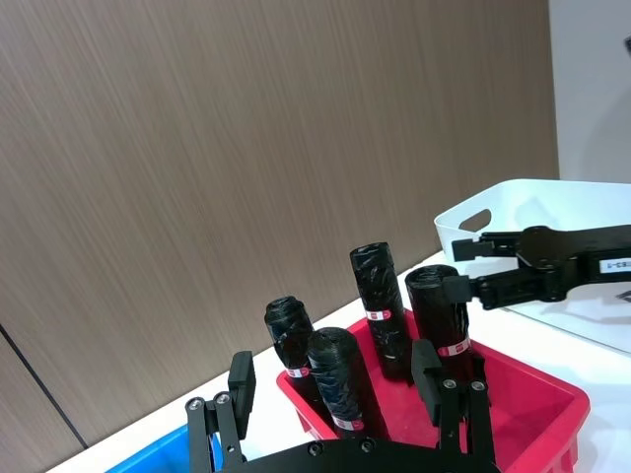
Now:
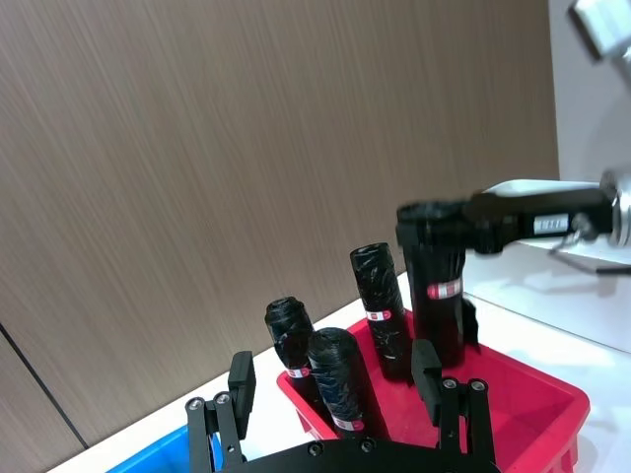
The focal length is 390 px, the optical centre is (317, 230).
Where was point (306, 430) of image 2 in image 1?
[305, 429]
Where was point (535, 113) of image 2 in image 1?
[536, 113]
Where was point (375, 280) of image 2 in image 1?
[374, 279]
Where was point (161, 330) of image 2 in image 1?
[160, 330]
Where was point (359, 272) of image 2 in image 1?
[359, 272]
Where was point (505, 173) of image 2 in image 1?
[505, 172]
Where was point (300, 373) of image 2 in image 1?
[299, 373]
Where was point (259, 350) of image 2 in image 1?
[259, 349]
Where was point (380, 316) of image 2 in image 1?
[379, 316]
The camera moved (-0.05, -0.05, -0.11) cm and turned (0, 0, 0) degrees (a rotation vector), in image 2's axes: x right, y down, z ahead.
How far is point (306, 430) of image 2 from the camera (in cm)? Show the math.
Same point in image 1: (305, 429)
Lens distortion: small
With the camera's turn undone = (305, 429) rotated by (0, 0, 0) degrees = (305, 429)
Parallax in x = 305 - 306 = -1 px, too small to triangulate
Depth ~ 42.8 cm
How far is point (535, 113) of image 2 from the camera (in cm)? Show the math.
Same point in image 1: (536, 113)
Lens distortion: small
With the camera's turn undone = (536, 113) rotated by (0, 0, 0) degrees = (536, 113)
Parallax in x = 536 - 535 = 1 px, too small to triangulate
Depth ~ 77.9 cm
